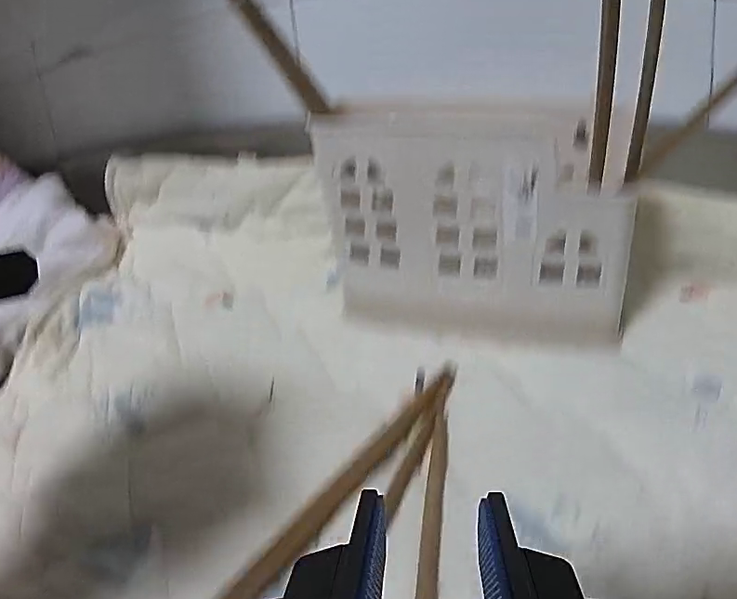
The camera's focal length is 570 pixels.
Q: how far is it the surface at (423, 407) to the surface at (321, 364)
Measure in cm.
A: Around 8.3 cm, point to point.
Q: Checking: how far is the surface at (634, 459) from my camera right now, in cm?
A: 26.1 cm from the camera.
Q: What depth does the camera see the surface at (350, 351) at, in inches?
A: Close to 14.8 in.
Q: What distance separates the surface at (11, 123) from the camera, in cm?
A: The camera is 59.4 cm from the surface at (11, 123).
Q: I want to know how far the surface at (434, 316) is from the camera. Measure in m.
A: Close to 0.370 m.
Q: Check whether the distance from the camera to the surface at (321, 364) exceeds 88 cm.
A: No.
